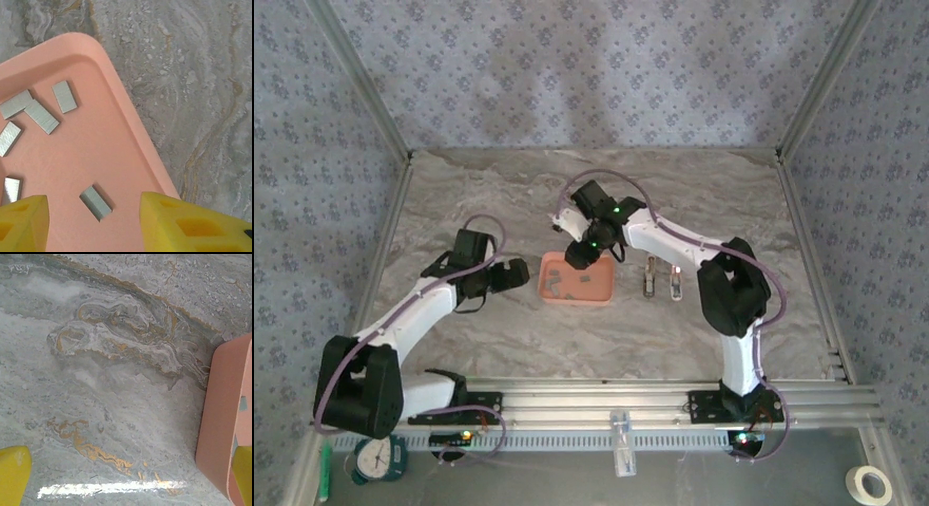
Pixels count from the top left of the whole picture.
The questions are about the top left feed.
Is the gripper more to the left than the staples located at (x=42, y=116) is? Nope
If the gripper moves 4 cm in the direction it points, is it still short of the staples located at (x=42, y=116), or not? Yep
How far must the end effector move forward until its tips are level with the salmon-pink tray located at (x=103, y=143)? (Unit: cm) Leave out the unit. 8.7
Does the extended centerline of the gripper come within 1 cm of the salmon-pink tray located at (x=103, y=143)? Nope
